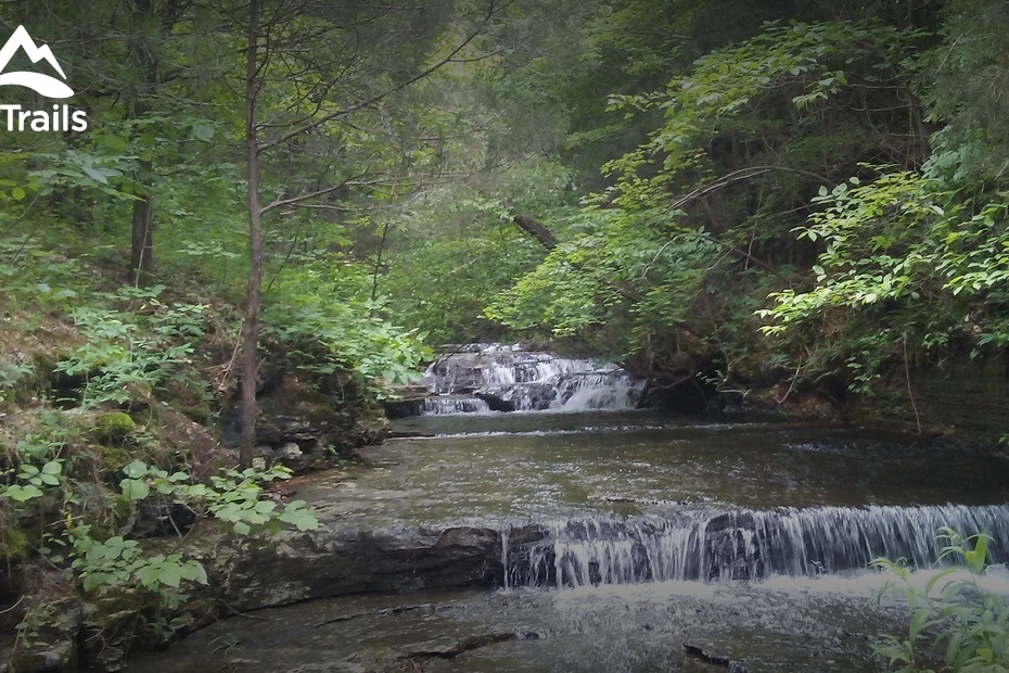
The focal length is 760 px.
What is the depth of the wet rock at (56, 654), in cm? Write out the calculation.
Edges: (32, 659), (74, 652)
Actual size ≈ 26.0 cm
Size in the image = sqrt((74 - 32)^2 + (659 - 652)^2) = 43 px
Distance = focal length * actual size / size in the image = 760 * 26.0 / 43 = 459.5 cm
